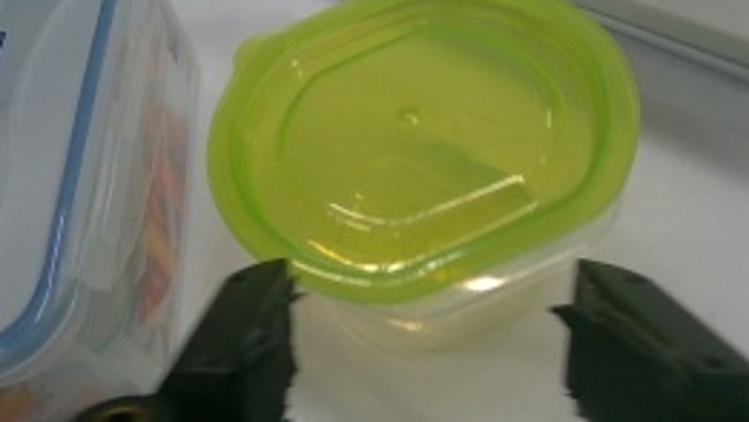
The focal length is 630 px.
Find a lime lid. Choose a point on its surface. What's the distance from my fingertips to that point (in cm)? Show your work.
Where the fingertips would meet: pixel (427, 308), depth ≈ 11.2 cm
Lime lid: pixel (426, 130), depth ≈ 16.1 cm
Forward = object depth - fingertip depth = 16.1 - 11.2 = 4.9 cm
Right of the fingertips ≈ 0.4 cm
Down from the fingertips ≈ -4.3 cm
Distance = √(forward² + right² + down²) = √(4.9² + 0.4² + (-4.3)²) = 6.5 cm
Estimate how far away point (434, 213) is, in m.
0.15
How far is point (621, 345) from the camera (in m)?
0.08
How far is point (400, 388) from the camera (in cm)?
18.3
